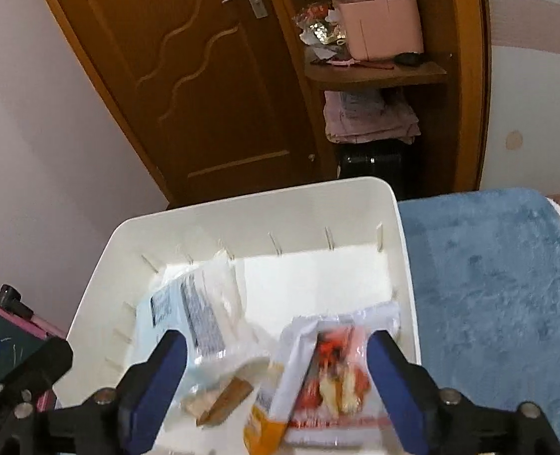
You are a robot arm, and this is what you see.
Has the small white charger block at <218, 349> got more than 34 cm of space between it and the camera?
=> This image doesn't seem to have a small white charger block in it.
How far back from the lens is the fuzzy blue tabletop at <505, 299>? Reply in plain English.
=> The fuzzy blue tabletop at <505, 299> sits about 22.4 cm away.
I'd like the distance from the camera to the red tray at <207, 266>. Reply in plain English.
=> I can't spot any red tray.
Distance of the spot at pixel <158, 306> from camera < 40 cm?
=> Yes.
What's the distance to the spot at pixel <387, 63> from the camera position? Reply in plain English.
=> 56.8 cm.
